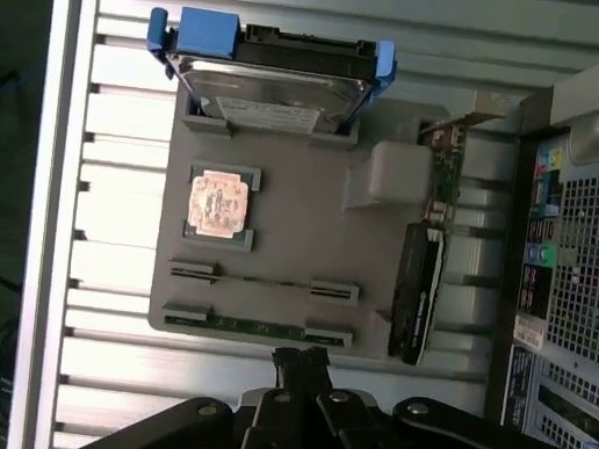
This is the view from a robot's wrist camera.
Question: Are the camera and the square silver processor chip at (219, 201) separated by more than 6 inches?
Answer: yes

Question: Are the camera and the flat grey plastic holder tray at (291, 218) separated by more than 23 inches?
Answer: no

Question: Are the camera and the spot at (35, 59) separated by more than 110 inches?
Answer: no

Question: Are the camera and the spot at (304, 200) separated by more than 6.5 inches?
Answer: yes

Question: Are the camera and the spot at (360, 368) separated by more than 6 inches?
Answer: yes

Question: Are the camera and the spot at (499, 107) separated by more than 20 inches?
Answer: no

